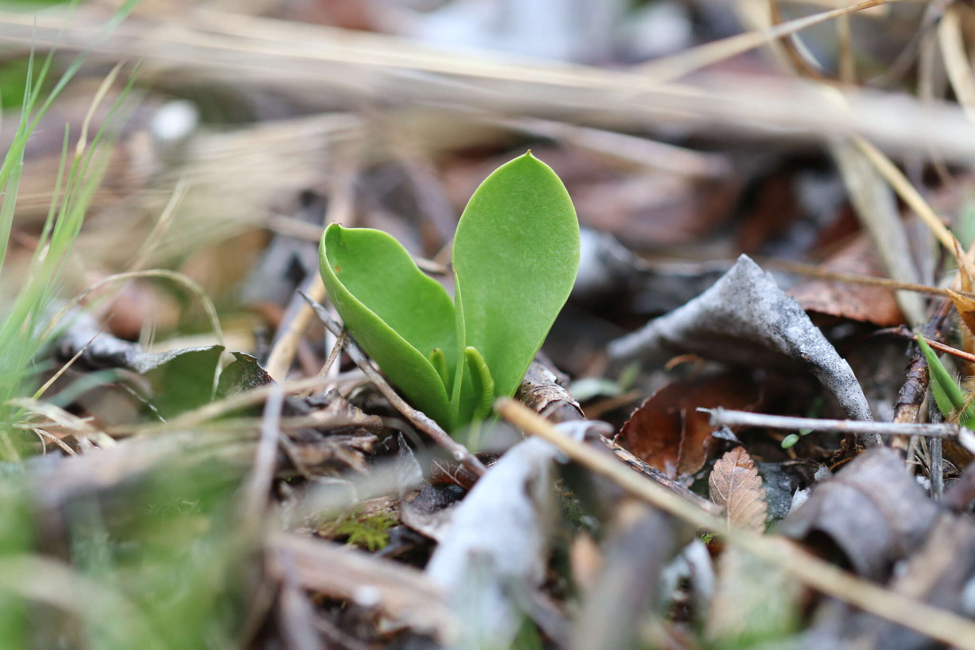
Q1. Looking at the picture, what's the actual width of the green leaf @ x=514, y=265?
A1. Roughly 0.018m.

Q2. How far should the jaws open to grab the tiny green sprout @ x=482, y=303?
A2. Roughly 0.038m.

Q3. The thin branch @ x=396, y=399 — real length?
A3. Roughly 0.037m.

Q4. Please give distance of the green leaf @ x=514, y=265 from the tiny green sprout @ x=482, y=303.
A4. Roughly 0.008m.

Q5. Tell me how far into the scene the dry straw stem @ x=315, y=284 sits, measured from the camera.
A5. Roughly 0.185m.

Q6. Estimate, in the real 3D scene, the distance from the dry straw stem @ x=315, y=284 to the reddish brown leaf @ x=681, y=423.
A6. Roughly 0.080m.

